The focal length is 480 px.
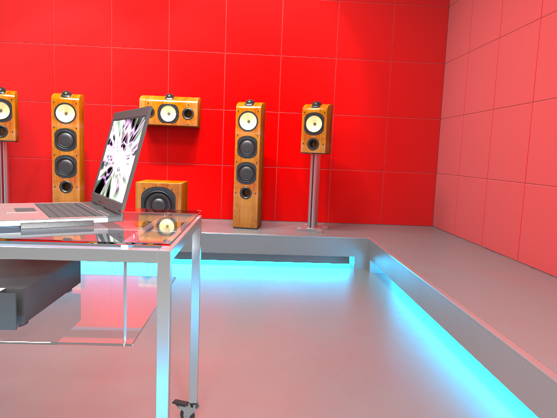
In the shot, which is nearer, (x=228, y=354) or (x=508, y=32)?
(x=228, y=354)

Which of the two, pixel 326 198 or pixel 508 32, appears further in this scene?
pixel 326 198

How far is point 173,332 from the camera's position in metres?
2.32

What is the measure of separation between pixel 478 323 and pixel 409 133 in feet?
9.37

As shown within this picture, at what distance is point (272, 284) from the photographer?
3247 mm

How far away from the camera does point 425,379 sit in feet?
6.33

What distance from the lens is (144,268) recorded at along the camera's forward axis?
11.7 ft

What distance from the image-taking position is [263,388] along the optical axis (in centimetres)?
181

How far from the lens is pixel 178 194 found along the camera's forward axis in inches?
150

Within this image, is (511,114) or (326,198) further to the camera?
(326,198)

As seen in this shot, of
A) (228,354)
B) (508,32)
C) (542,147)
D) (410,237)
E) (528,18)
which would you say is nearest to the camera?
(228,354)

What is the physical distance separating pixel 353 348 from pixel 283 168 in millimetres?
2472

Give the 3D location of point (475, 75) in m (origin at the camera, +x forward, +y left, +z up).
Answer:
(3.78, -1.54, 1.04)

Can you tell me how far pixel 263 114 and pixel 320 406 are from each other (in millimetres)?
2729

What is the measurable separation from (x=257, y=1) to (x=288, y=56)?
0.54 metres

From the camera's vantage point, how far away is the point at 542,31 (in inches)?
114

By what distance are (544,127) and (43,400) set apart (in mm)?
2889

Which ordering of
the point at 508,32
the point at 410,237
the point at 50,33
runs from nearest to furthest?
the point at 508,32, the point at 410,237, the point at 50,33

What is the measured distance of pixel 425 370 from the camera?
2.01m

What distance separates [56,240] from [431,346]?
186 cm

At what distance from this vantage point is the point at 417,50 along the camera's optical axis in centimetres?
438

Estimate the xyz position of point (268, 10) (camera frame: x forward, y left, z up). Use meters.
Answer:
(4.28, 0.09, 1.76)

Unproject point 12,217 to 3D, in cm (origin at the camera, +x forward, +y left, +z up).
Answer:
(106, 59, -2)
